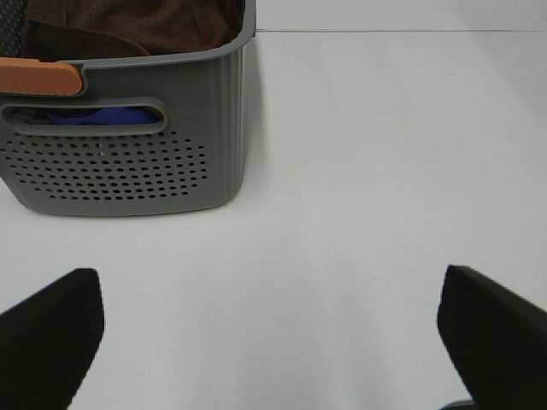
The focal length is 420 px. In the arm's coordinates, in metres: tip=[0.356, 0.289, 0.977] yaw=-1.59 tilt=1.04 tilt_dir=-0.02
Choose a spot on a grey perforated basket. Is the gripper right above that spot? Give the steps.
Grey perforated basket: pixel (129, 163)
Where the gripper would land: below the picture
Gap right in the picture ≈ -0.120 m
Gap up in the picture ≈ 0.197 m
Picture right, in the arm's axes = (cos(yaw), sin(yaw)) = (cos(-1.59), sin(-1.59)) = (-0.019, -1.000)
Picture up, in the arm's axes = (-sin(yaw), cos(yaw)) = (1.000, -0.019)
Move = gap right · picture right + gap up · picture up = -0.120 · (-0.019, -1.000) + 0.197 · (1.000, -0.019) = (0.199, 0.116) m
New position = tip + move = (0.356, 0.289) + (0.199, 0.116) = (0.555, 0.405) m
Length of the move = √(0.199² + 0.116²) = 0.230 m
Lined up (within 0.02 m)? 0.230 ≥ 0.02, so no
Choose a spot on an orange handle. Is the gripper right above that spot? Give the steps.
Orange handle: pixel (38, 77)
Where the gripper would land: below the picture
Gap right in the picture ≈ -0.156 m
Gap up in the picture ≈ 0.186 m
Picture right, in the arm's axes = (cos(yaw), sin(yaw)) = (cos(-1.59), sin(-1.59)) = (-0.019, -1.000)
Picture up, in the arm's axes = (-sin(yaw), cos(yaw)) = (1.000, -0.019)
Move = gap right · picture right + gap up · picture up = -0.156 · (-0.019, -1.000) + 0.186 · (1.000, -0.019) = (0.189, 0.152) m
New position = tip + move = (0.356, 0.289) + (0.189, 0.152) = (0.545, 0.441) m
Length of the move = √(0.189² + 0.152²) = 0.243 m
Lined up (within 0.02 m)? 0.243 ≥ 0.02, so no
